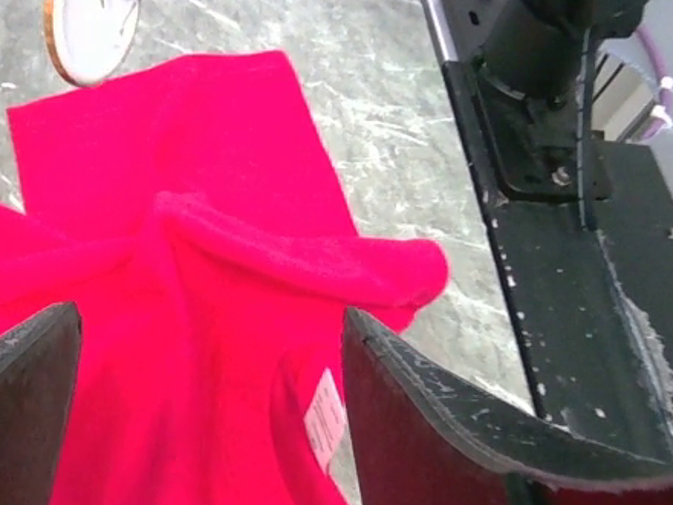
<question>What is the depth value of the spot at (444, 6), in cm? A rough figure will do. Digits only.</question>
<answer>50</answer>
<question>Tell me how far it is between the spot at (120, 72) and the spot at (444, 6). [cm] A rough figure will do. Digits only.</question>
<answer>24</answer>
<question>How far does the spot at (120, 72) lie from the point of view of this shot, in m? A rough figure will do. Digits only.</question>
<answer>0.40</answer>
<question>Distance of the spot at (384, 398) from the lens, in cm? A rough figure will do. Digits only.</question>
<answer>11</answer>
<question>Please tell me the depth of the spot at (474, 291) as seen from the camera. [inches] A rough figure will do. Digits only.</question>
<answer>15</answer>
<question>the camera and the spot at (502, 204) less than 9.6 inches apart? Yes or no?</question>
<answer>no</answer>
